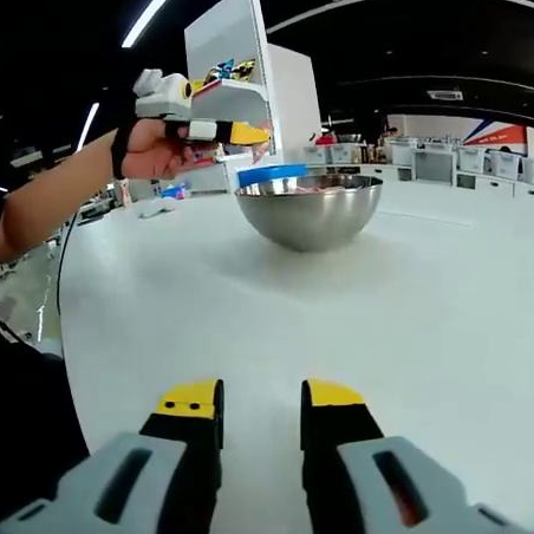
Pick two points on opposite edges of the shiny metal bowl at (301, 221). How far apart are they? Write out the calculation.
True size ≈ 15.4 cm
Edges: (246, 217), (375, 209)
Size in pixels = √((375 - 246)² + (217 - 209)²) = 129 px
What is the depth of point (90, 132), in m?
4.19
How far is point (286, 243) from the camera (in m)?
0.30
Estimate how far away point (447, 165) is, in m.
1.62
